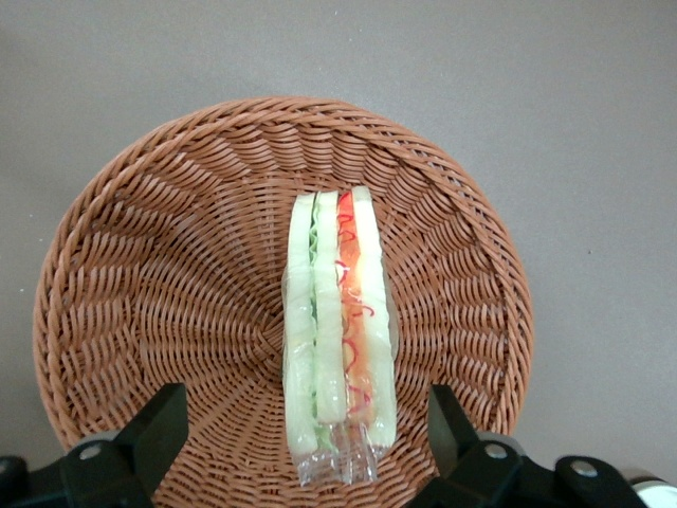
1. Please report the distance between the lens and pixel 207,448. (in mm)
Approximately 293 mm.
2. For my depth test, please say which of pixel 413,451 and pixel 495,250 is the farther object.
Pixel 413,451.
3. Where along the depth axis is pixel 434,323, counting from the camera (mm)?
Approximately 285 mm.
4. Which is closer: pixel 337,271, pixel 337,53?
Pixel 337,271.
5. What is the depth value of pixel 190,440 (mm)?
Approximately 292 mm.
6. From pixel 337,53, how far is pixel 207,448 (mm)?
Approximately 289 mm.
